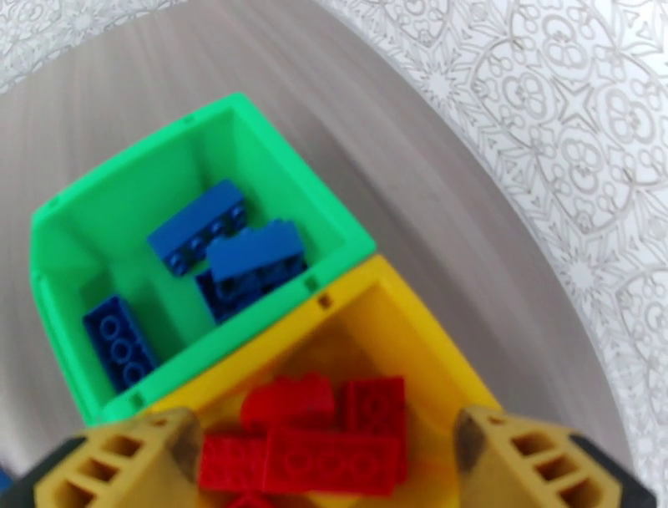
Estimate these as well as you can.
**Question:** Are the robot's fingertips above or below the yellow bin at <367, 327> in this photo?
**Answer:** below

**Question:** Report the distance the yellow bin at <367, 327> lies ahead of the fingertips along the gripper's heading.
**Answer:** 3.6 in

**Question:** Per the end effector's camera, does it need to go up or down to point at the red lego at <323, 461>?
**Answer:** down

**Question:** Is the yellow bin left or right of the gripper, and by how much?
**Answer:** 0.7 in to the right

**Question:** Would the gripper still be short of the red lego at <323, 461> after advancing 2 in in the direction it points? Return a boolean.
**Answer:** false

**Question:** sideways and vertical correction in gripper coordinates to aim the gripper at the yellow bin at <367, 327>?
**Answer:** 0.7 in to the right / 1.3 in down

